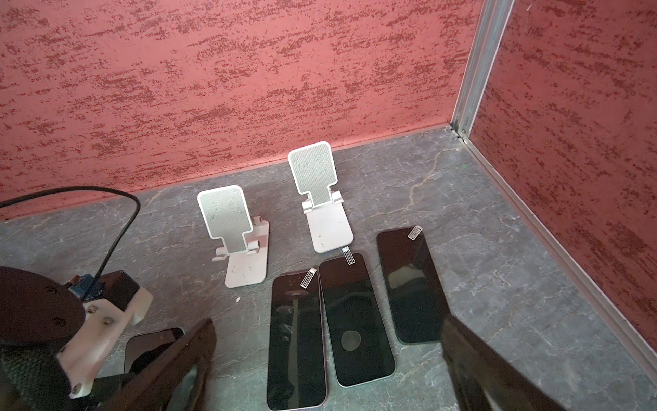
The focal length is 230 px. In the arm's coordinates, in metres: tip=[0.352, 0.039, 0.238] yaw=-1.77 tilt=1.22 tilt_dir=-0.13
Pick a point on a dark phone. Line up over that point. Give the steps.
Dark phone: pixel (363, 358)
Spot straight below the gripper: (363, 395)
Error right in the image ≈ 0.005 m
Error up in the image ≈ 0.033 m
Image right, in the arm's axes = (cos(yaw), sin(yaw)) = (cos(-1.77), sin(-1.77)) = (-0.198, -0.980)
Image up, in the arm's axes = (-sin(yaw), cos(yaw)) = (0.980, -0.198)
Move = error right * image right + error up * image up = 0.005 * (-0.198, -0.980) + 0.033 * (0.980, -0.198) = (0.031, -0.011) m
Target = tip + move = (0.352, 0.039) + (0.031, -0.011) = (0.383, 0.028) m
Length of the move = sqrt(0.031^2 + (-0.011)^2) = 0.033 m
Lined up before moving (within 0.02 m)? 0.033 >= 0.02, so no
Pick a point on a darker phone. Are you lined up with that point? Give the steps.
Darker phone: pixel (297, 361)
Spot straight below the gripper: (363, 395)
Error right in the image ≈ -0.076 m
Error up in the image ≈ 0.031 m
Image right, in the arm's axes = (cos(yaw), sin(yaw)) = (cos(-1.77), sin(-1.77)) = (-0.198, -0.980)
Image up, in the arm's axes = (-sin(yaw), cos(yaw)) = (0.980, -0.198)
Move = error right * image right + error up * image up = -0.076 * (-0.198, -0.980) + 0.031 * (0.980, -0.198) = (0.045, 0.068) m
Target = tip + move = (0.352, 0.039) + (0.045, 0.068) = (0.397, 0.107) m
Length of the move = sqrt(0.045^2 + 0.068^2) = 0.082 m
Lined up (within 0.02 m)? 0.082 >= 0.02, so no
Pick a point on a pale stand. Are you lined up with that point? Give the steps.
Pale stand: pixel (222, 203)
Spot straight below the gripper: (363, 395)
Error right in the image ≈ -0.171 m
Error up in the image ≈ 0.194 m
Image right, in the arm's axes = (cos(yaw), sin(yaw)) = (cos(-1.77), sin(-1.77)) = (-0.198, -0.980)
Image up, in the arm's axes = (-sin(yaw), cos(yaw)) = (0.980, -0.198)
Move = error right * image right + error up * image up = -0.171 * (-0.198, -0.980) + 0.194 * (0.980, -0.198) = (0.224, 0.129) m
Target = tip + move = (0.352, 0.039) + (0.224, 0.129) = (0.576, 0.168) m
Length of the move = sqrt(0.224^2 + 0.129^2) = 0.258 m
Lined up (within 0.02 m)? 0.258 >= 0.02, so no
